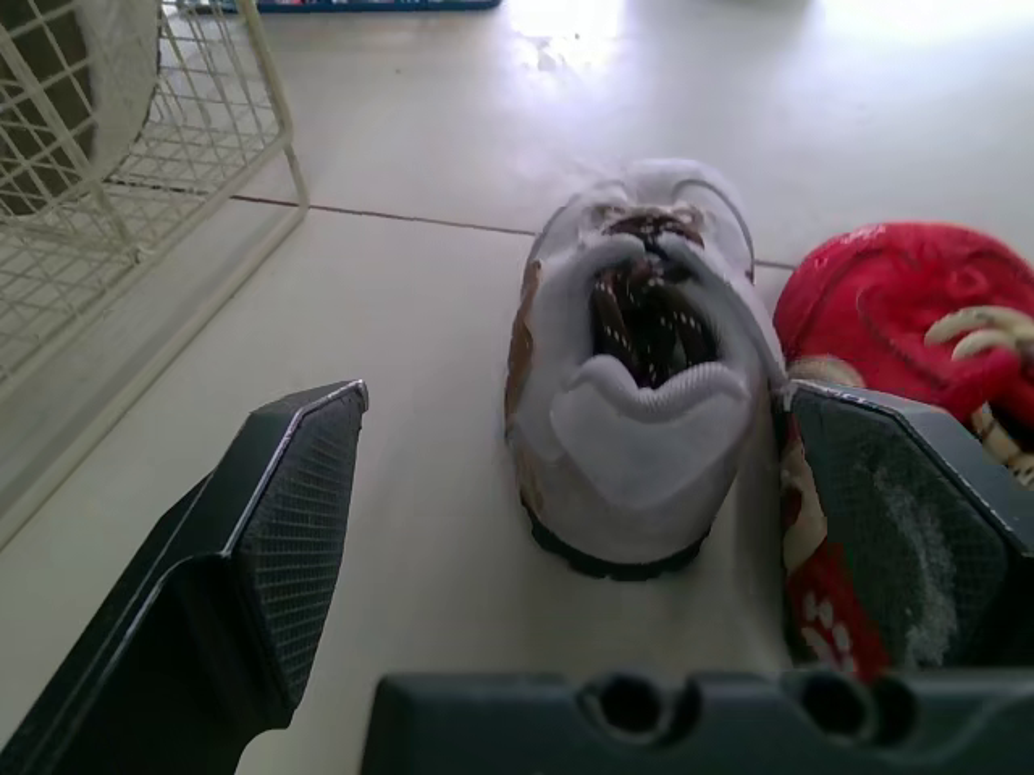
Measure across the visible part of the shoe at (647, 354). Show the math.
True size ≈ 10.6 cm
Edges: (623, 577), (668, 162)
Size in the image = √((668 - 623)² + (577 - 162)²) = 417 px
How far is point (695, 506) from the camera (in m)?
0.121
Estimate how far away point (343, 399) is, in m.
0.095
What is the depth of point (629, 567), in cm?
15.6
